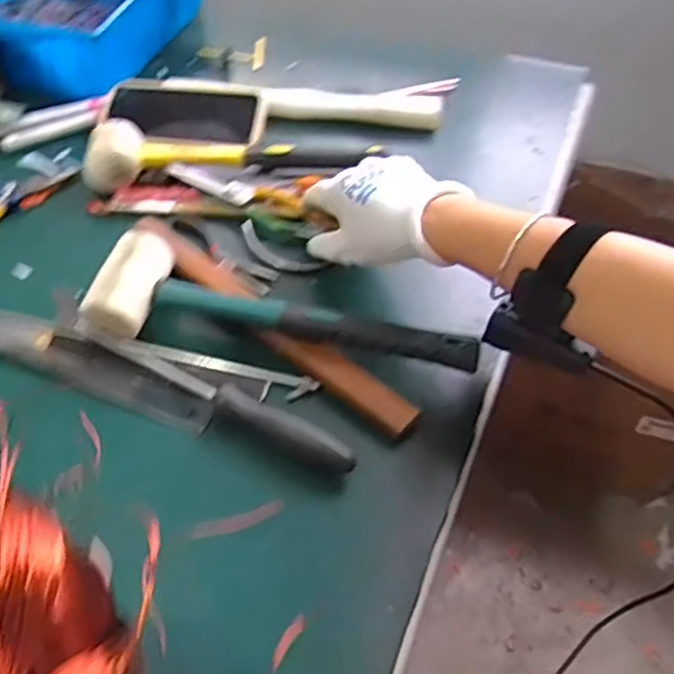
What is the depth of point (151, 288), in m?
0.46
